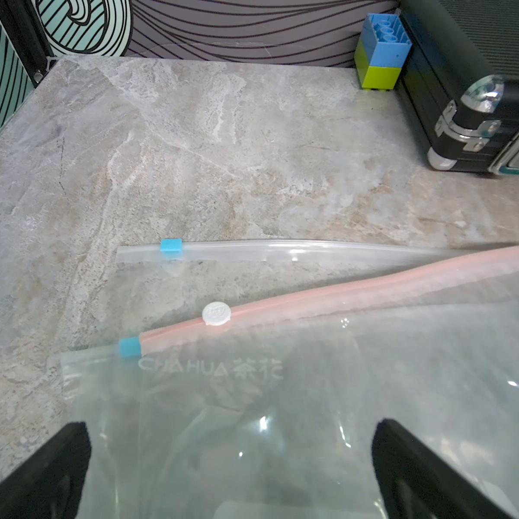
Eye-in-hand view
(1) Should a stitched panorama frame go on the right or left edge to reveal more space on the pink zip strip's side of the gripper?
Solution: right
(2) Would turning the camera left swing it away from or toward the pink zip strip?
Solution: away from
